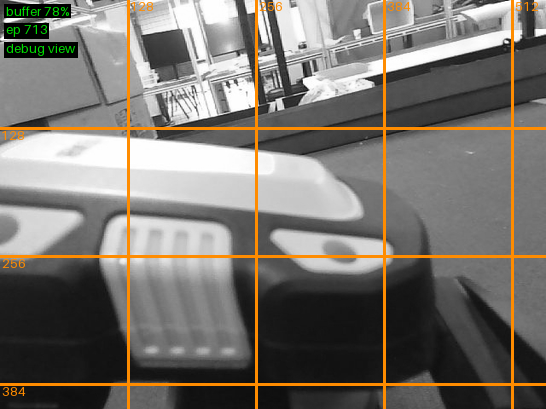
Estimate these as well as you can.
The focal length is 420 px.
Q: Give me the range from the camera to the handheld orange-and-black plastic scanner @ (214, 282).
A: About 6.1 centimeters.
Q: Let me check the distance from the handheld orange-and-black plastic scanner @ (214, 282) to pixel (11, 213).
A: About 3.2 centimeters.
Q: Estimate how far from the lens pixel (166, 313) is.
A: About 6.3 centimeters from the camera.
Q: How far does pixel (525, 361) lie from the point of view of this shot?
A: Its depth is about 7.0 centimeters.
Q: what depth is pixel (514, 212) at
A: 40.6 centimeters or so.
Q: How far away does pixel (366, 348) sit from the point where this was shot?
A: The depth is 6.3 centimeters.
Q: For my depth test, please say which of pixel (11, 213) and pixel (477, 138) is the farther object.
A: Pixel (477, 138), I'd say.
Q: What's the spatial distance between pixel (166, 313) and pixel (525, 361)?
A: Straight line: 5.9 centimeters.
